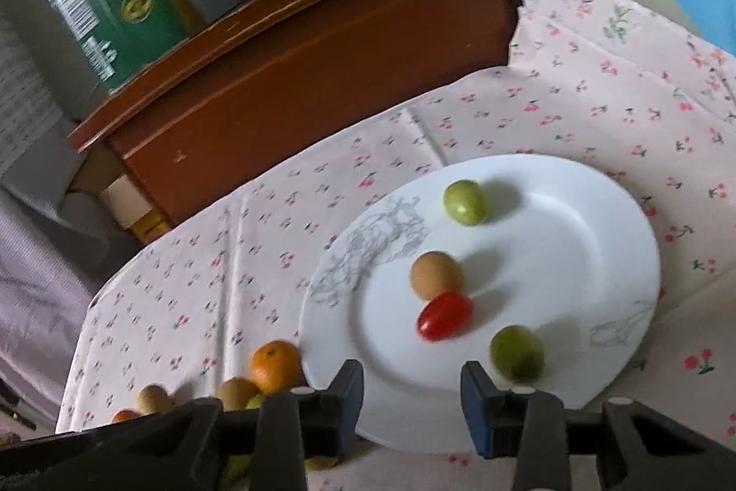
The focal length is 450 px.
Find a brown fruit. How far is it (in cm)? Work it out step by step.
Location: (436, 272)
Edges: (410, 282), (460, 266)
Apparent size = √((460 − 410)² + (282 − 266)²) = 52 px
True size ≈ 2.8 cm
Depth = focal length × true size ÷ apparent size = 450 × 2.8 ÷ 52 = 24.2 cm
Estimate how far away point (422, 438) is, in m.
0.188
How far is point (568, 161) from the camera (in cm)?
27.1
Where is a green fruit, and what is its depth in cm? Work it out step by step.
Location: (466, 204)
Edges: (458, 181), (473, 225)
Apparent size = √((473 − 458)² + (225 − 181)²) = 46 px
True size ≈ 2.9 cm
Depth = focal length × true size ÷ apparent size = 450 × 2.9 ÷ 46 = 28.4 cm
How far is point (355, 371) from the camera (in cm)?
12.9
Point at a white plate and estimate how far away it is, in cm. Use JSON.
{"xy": [563, 261], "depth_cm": 23.5}
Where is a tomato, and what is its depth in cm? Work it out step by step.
Location: (446, 313)
Edges: (422, 338), (465, 295)
Apparent size = √((465 − 422)² + (338 − 295)²) = 61 px
True size ≈ 3.1 cm
Depth = focal length × true size ÷ apparent size = 450 × 3.1 ÷ 61 = 22.9 cm
